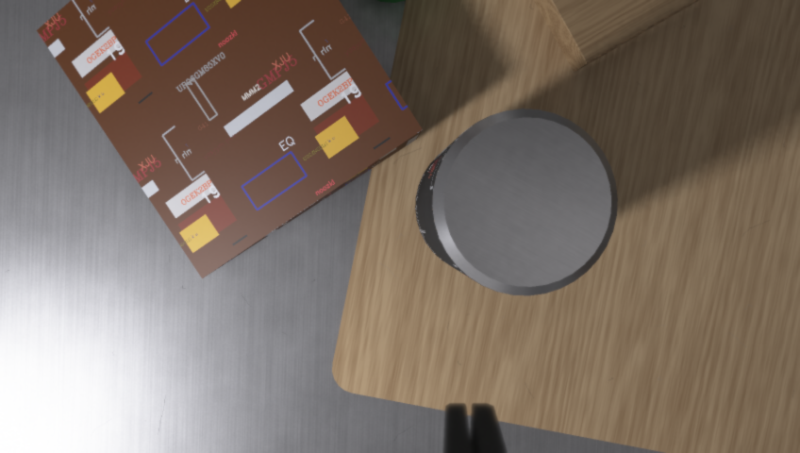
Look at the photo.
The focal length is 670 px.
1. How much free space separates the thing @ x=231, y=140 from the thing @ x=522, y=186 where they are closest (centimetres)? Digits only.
1.4
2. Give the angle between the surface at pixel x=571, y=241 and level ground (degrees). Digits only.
0
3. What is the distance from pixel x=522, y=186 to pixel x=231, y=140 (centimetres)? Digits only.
16.4
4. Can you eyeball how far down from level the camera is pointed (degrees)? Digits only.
87
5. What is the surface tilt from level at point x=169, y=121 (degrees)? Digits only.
16
